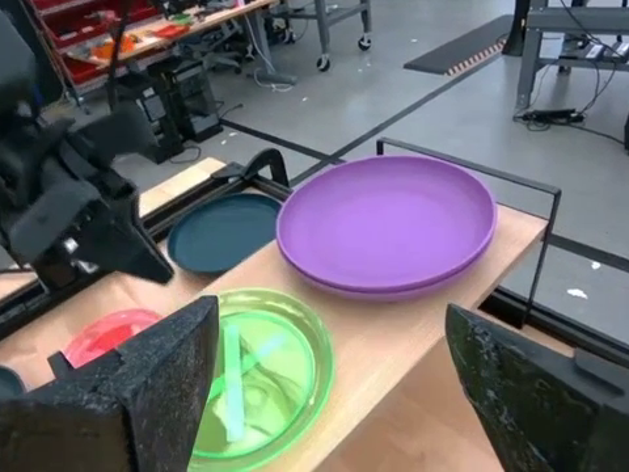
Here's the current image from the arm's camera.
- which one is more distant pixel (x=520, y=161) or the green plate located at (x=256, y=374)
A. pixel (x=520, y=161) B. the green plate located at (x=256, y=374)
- A
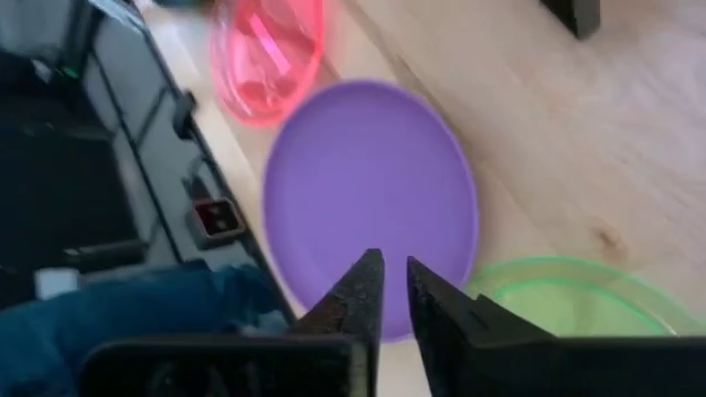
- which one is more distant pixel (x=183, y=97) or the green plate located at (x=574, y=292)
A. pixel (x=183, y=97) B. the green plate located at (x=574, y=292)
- A
